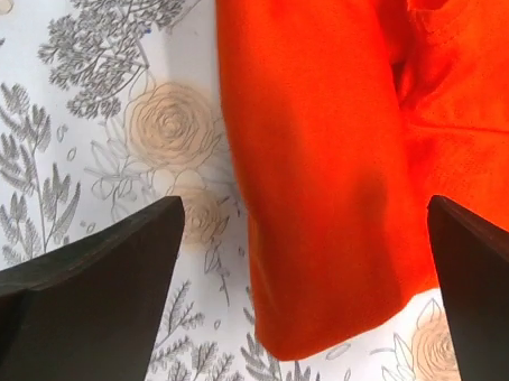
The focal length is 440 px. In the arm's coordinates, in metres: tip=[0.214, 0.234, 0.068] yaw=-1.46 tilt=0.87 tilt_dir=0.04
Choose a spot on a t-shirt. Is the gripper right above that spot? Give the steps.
T-shirt: pixel (454, 38)
Where the gripper would land: (302, 203)
Error right in the image ≈ 0.063 m
Error up in the image ≈ 0.064 m
Image right, in the arm's axes = (cos(yaw), sin(yaw)) = (cos(-1.46), sin(-1.46)) = (0.111, -0.994)
Image up, in the arm's axes = (-sin(yaw), cos(yaw)) = (0.994, 0.111)
Move = error right * image right + error up * image up = 0.063 * (0.111, -0.994) + 0.064 * (0.994, 0.111) = (0.071, -0.056) m
New position = tip + move = (0.214, 0.234) + (0.071, -0.056) = (0.285, 0.178) m
Distance to move = sqrt(0.071^2 + (-0.056)^2) = 0.090 m
Lined up (within 0.02 m)? 0.090 >= 0.02, so no
